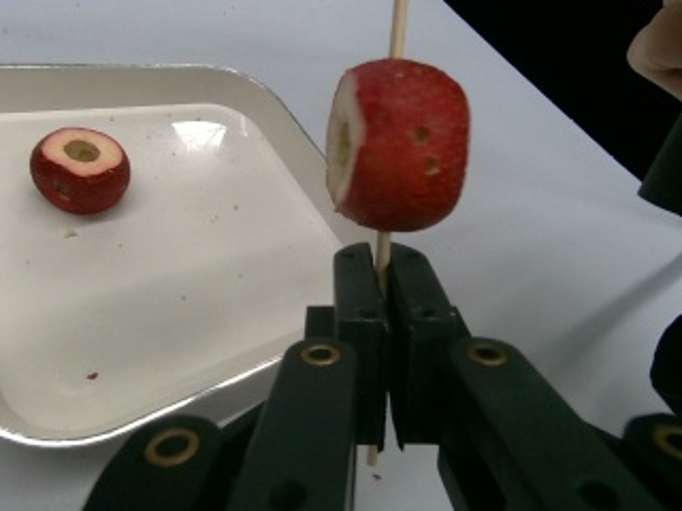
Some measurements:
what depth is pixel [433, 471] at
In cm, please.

16.3

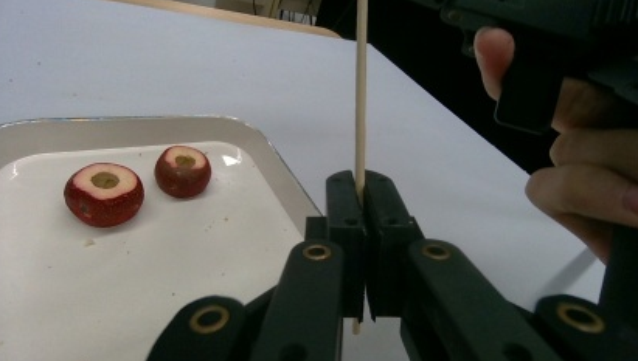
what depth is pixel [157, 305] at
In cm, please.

14.4

